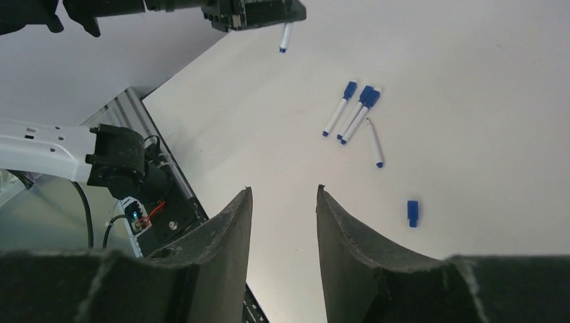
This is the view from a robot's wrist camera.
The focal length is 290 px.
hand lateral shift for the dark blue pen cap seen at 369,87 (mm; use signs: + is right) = 136
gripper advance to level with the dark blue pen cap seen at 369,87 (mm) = 308
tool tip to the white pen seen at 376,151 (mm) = 308
